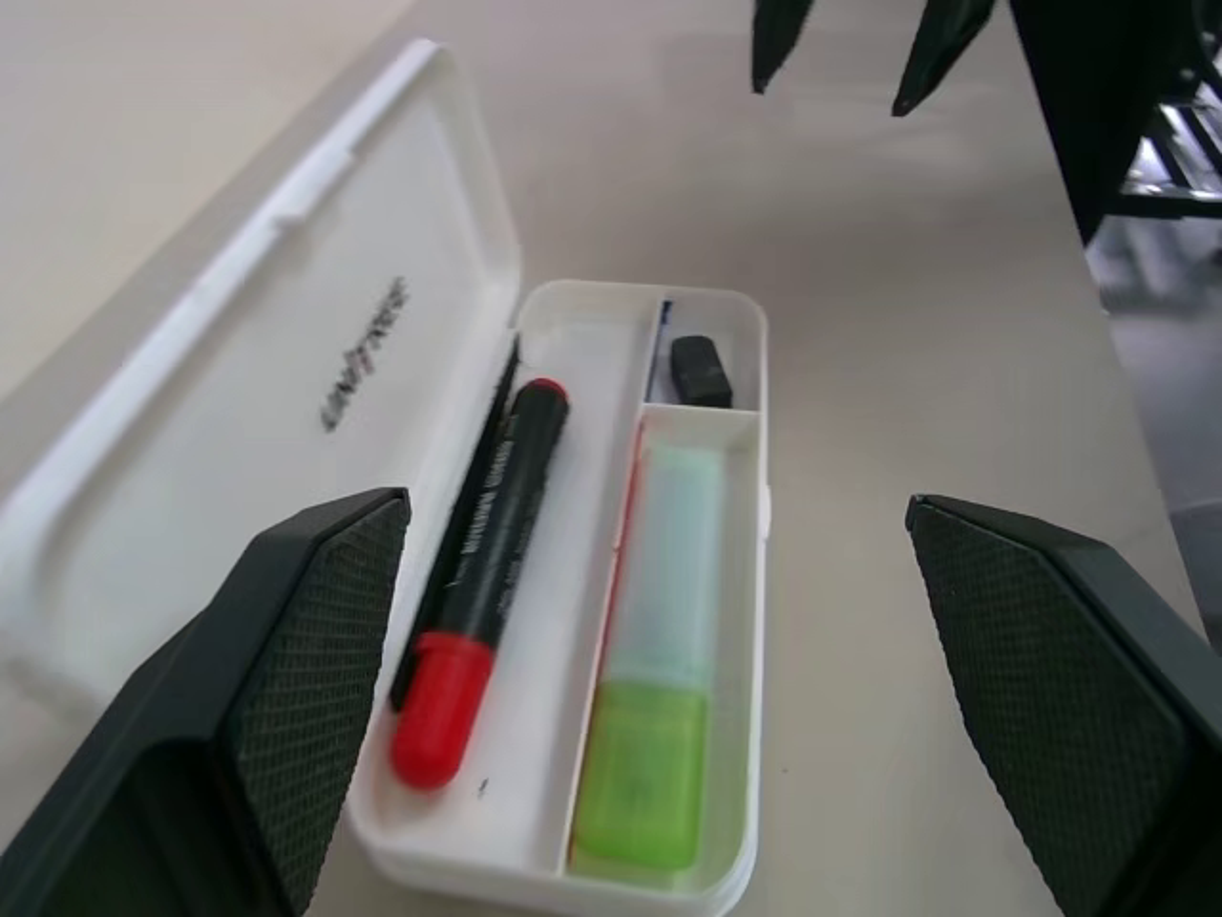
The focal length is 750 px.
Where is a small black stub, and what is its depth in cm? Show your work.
Pixel: (701, 373)
Opposite edges: (671, 371), (724, 371)
Size in the image = 724 − 671 = 53 px
Actual size ≈ 1.6 cm
Distance = focal length × actual size ÷ size in the image = 750 × 1.6 ÷ 53 = 22.6 cm
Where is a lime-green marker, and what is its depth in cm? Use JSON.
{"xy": [657, 719], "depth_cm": 15.0}
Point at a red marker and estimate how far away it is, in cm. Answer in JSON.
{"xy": [478, 560], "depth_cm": 17.1}
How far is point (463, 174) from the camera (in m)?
0.20
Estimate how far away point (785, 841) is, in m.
0.14
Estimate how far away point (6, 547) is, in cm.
9.3
